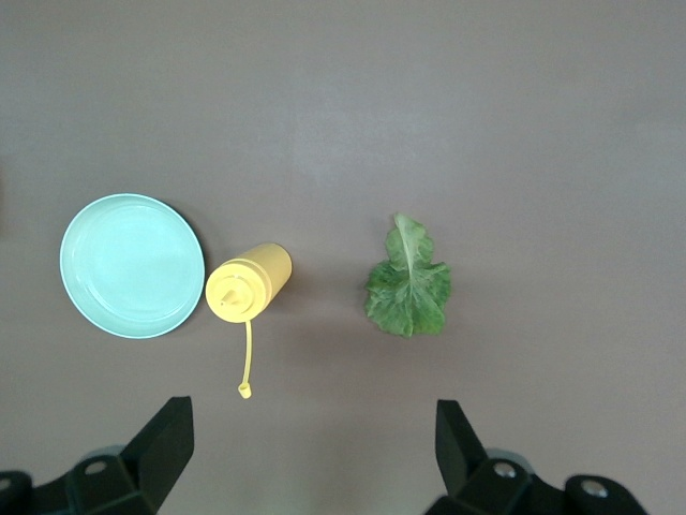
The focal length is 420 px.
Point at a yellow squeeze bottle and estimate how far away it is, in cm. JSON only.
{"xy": [243, 284], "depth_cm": 40.4}
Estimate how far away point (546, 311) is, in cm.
57.4
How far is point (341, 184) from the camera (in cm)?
55.6
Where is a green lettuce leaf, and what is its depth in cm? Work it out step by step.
Location: (408, 289)
Edges: (393, 333), (430, 239)
Apparent size = sqrt((430 - 393)**2 + (333 - 239)**2) = 101 px
Physical size ~ 13.9 cm
Depth = focal length * physical size / apparent size = 420 * 13.9 / 101 = 57.8 cm
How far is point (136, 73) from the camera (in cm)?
54.2
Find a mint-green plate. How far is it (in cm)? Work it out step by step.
Location: (132, 265)
Edges: (114, 195), (150, 337)
Apparent size = sqrt((150 - 114)**2 + (337 - 195)**2) = 146 px
Physical size ~ 19.8 cm
Depth = focal length * physical size / apparent size = 420 * 19.8 / 146 = 57.0 cm
